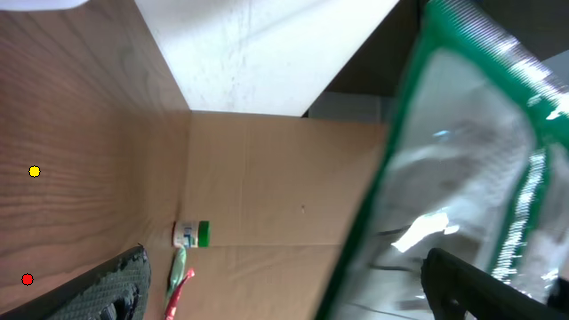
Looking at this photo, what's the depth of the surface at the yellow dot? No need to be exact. 20 cm
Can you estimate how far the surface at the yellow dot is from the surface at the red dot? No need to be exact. 8 cm
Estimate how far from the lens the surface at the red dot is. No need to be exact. 20 cm
